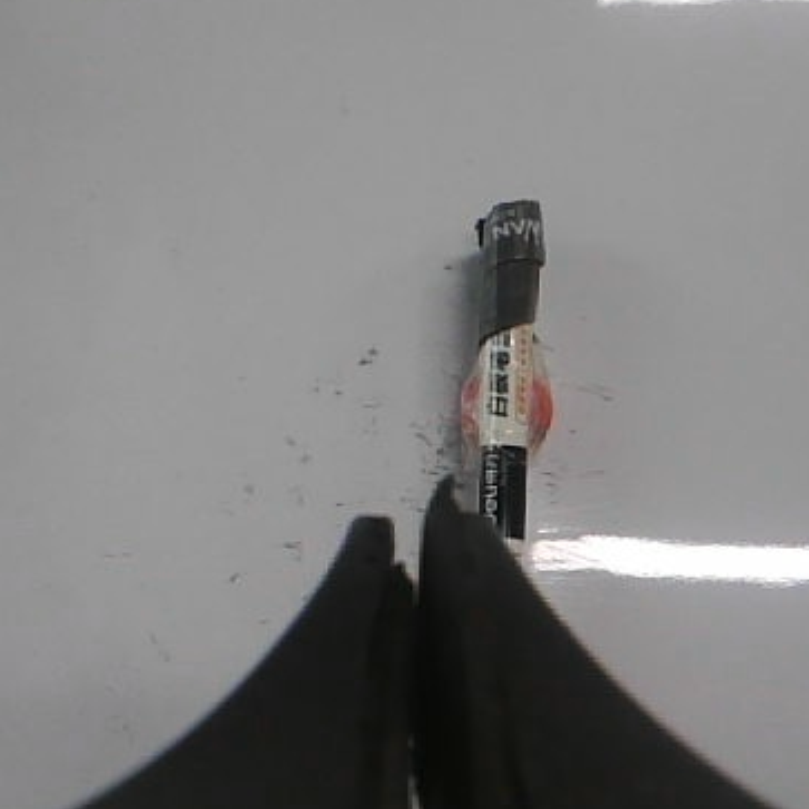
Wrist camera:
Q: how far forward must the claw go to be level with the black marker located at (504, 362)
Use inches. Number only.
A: 8.6
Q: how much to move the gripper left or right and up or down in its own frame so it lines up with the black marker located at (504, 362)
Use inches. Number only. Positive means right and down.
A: (1.1, 2.0)
